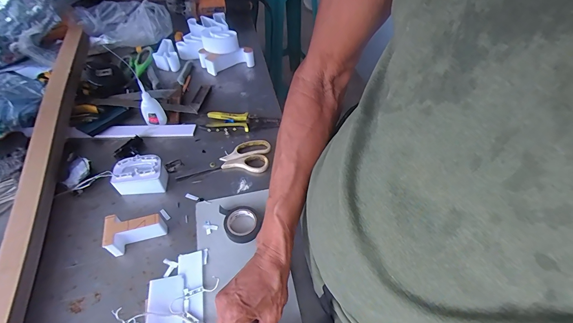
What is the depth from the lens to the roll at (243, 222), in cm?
50.0
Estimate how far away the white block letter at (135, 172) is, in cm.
55.0
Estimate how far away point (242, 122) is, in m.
0.652
